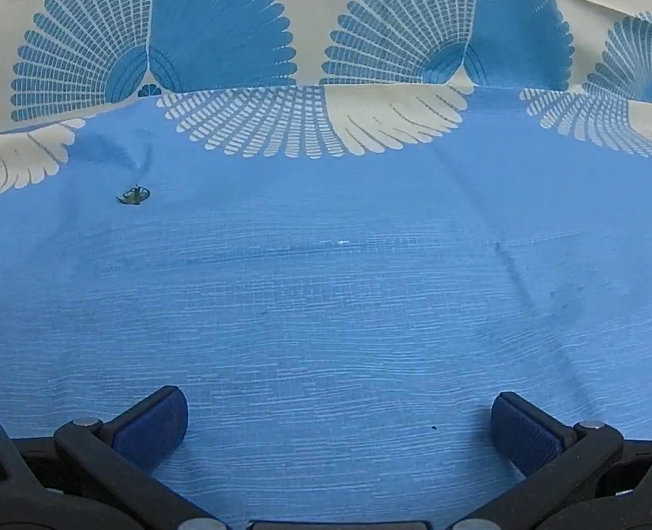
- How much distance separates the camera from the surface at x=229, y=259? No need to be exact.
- around 21 cm
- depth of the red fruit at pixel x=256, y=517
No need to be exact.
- There isn't a red fruit in this view.
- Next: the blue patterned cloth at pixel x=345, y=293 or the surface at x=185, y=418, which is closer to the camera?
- the surface at x=185, y=418
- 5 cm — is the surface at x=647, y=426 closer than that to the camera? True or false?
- false
